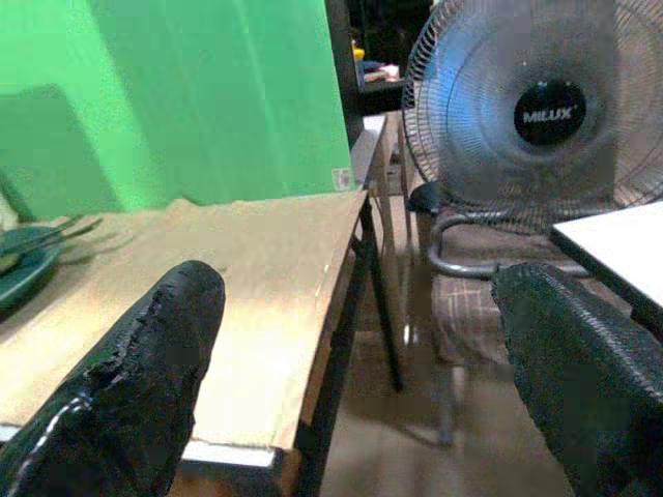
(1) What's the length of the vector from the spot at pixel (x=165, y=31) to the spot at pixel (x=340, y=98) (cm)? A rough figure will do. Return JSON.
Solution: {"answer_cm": 19}
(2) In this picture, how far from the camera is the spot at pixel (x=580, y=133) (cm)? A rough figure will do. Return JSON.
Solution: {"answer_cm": 60}
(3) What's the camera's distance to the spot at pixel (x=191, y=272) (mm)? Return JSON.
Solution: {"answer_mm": 93}
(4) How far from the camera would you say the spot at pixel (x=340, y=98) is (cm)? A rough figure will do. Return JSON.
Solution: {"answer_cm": 42}
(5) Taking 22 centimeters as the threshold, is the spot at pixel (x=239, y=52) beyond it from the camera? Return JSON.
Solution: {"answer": true}
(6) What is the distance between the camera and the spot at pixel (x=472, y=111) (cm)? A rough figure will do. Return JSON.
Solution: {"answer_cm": 64}
